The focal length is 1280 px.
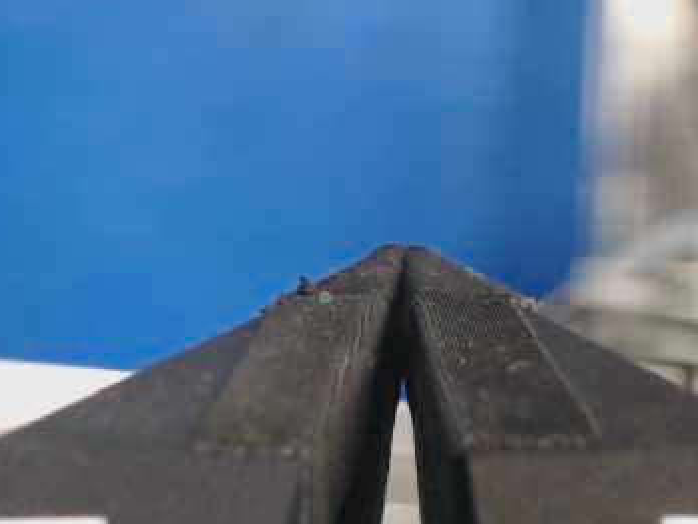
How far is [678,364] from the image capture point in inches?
8.68

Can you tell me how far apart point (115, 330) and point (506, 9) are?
117 mm

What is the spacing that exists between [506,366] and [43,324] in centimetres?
16.9

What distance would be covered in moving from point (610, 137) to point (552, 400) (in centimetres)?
17.6

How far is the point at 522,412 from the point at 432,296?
3.9cm

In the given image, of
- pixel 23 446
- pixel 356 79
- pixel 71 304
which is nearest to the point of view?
pixel 23 446

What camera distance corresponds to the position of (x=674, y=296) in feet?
0.718

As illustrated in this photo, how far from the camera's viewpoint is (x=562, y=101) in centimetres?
28.1

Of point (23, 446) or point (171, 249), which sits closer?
point (23, 446)

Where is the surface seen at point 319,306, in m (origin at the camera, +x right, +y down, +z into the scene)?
(-0.003, 0.004, 0.120)

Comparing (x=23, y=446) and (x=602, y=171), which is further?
(x=602, y=171)

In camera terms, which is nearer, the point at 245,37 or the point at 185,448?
the point at 185,448

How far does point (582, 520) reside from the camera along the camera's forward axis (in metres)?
0.070

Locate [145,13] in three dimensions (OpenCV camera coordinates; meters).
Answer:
(-0.046, -0.057, 0.291)

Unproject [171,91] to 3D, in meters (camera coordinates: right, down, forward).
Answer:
(-0.039, -0.037, 0.280)

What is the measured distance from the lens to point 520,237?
0.861ft

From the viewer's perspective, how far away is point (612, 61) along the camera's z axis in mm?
281

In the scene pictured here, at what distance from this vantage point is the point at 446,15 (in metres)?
0.293

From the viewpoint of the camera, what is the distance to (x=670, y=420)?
8.2 centimetres

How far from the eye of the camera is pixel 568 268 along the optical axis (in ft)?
0.850

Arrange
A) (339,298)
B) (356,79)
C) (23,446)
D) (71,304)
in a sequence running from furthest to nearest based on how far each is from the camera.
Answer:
(356,79) → (71,304) → (339,298) → (23,446)
